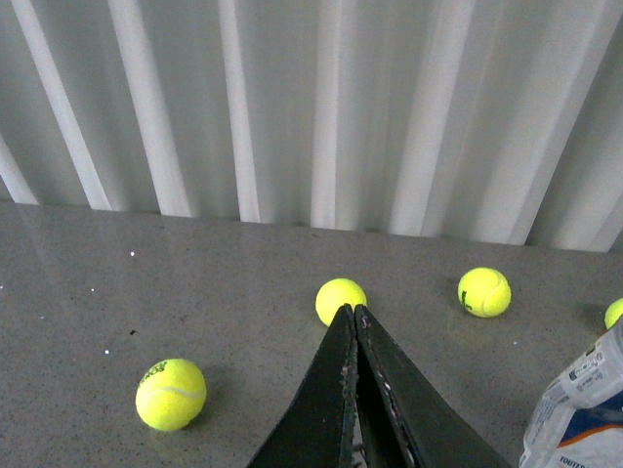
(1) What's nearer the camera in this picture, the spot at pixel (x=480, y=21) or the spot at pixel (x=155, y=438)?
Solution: The spot at pixel (x=155, y=438) is the nearer one.
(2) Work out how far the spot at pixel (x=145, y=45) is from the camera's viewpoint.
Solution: Depth: 0.589 m.
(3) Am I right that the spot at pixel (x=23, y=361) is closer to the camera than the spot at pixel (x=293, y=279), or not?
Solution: yes
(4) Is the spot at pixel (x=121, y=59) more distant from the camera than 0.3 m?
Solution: yes
